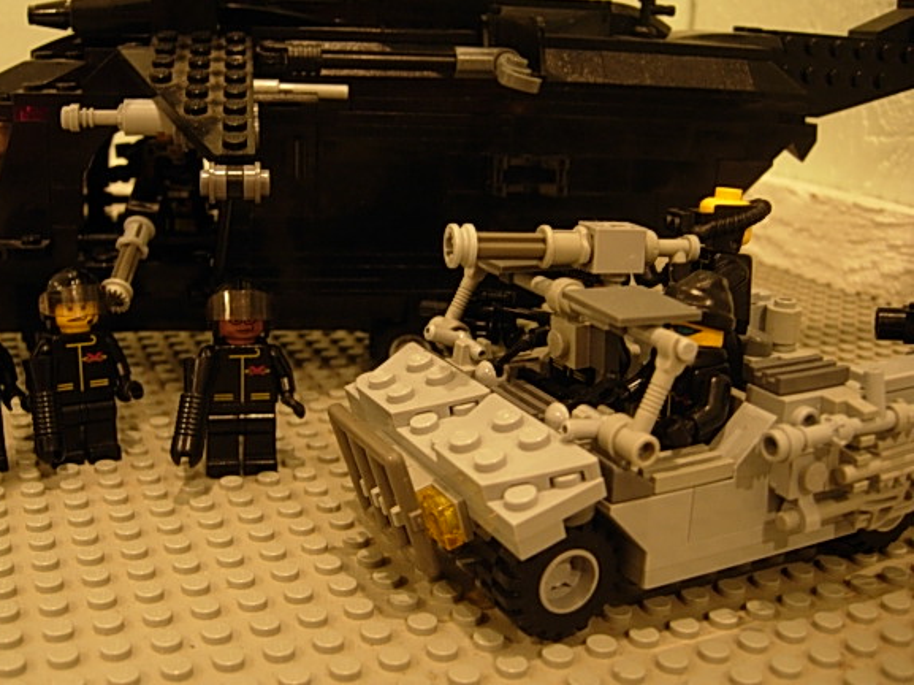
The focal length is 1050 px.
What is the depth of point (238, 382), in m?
0.226
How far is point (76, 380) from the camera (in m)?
0.225
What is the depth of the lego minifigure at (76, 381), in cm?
23.2
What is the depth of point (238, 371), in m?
0.226
